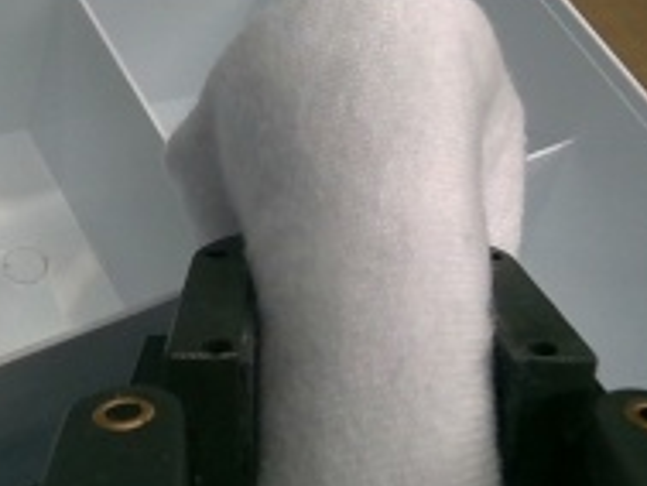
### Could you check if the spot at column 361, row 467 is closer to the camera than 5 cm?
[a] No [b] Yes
[a]

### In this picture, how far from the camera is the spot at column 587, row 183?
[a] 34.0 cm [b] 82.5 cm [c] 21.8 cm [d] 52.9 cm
[c]

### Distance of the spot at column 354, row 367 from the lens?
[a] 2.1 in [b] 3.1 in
[b]

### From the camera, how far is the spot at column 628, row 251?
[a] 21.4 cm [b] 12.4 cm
[a]

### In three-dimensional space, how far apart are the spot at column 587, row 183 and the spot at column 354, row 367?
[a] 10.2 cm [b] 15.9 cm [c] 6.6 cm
[b]

